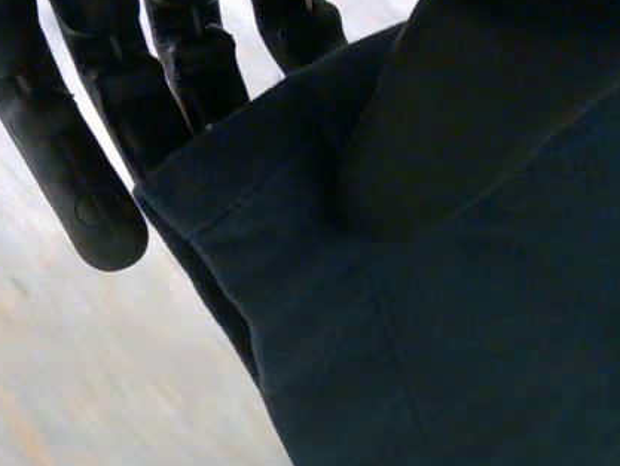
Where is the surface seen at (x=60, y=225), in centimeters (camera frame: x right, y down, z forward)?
(-27.9, -0.8, 63.3)

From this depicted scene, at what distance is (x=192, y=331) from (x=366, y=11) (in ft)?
1.543

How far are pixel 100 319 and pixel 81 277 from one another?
2.14 inches

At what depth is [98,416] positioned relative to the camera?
54.0 cm

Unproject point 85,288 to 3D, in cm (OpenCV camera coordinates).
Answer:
(-23.8, 5.8, 60.0)

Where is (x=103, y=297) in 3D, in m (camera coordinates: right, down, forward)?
(-0.217, 0.067, 0.596)

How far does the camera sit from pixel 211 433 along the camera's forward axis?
20.97 inches

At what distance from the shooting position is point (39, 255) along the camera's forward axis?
2.028ft

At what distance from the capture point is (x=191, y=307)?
59.0 centimetres

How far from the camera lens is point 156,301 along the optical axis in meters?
0.593

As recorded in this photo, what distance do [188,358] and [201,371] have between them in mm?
20

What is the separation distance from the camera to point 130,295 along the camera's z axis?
59.6cm

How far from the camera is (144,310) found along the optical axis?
1.931ft

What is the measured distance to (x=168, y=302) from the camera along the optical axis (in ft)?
1.942

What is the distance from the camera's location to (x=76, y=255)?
0.617m

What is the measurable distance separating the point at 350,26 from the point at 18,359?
0.557 meters
